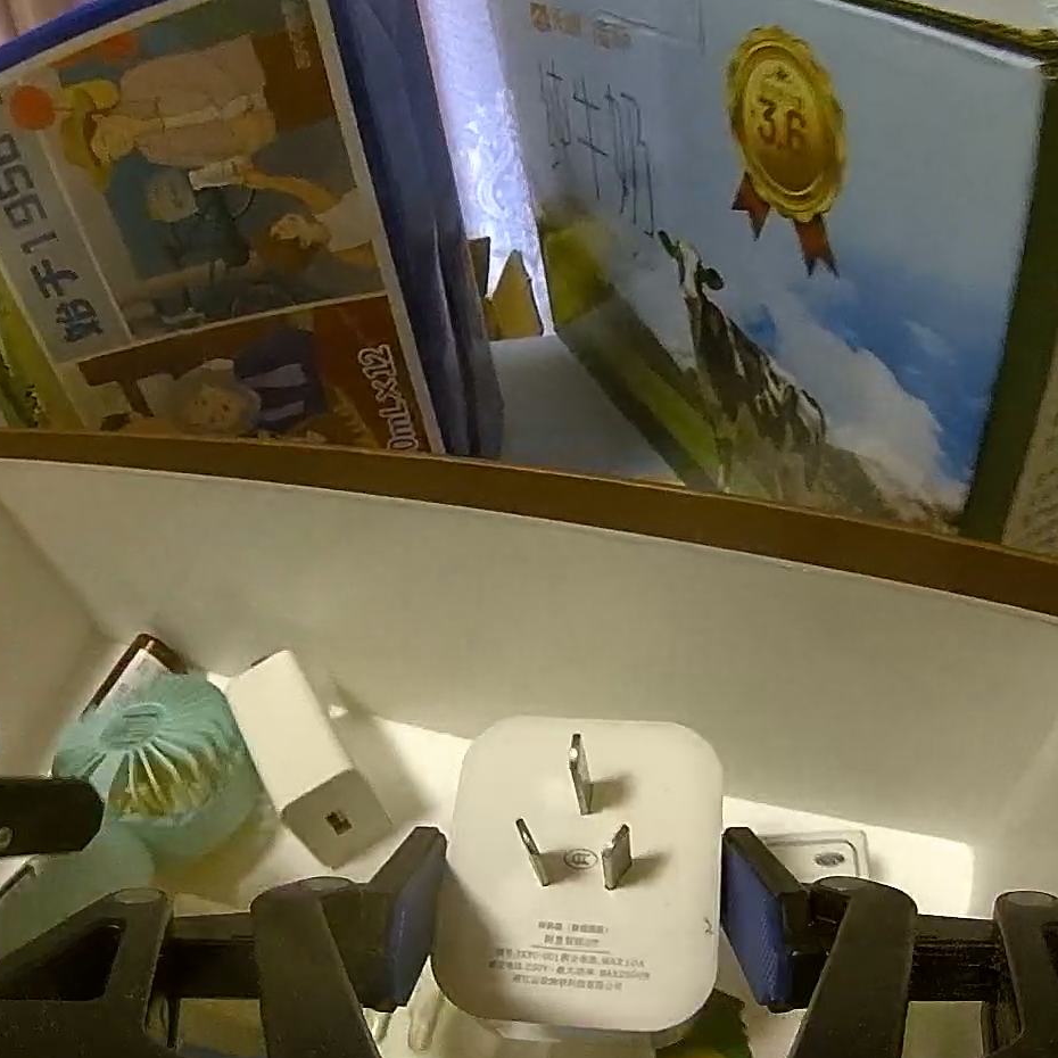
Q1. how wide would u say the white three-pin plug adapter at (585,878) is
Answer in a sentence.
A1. I'd say 4.2 cm.

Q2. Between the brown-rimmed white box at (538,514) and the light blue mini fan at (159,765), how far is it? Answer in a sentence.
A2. It comes to 14.0 cm.

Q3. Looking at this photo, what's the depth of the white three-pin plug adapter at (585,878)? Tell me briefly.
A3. Estimated at 12.6 cm.

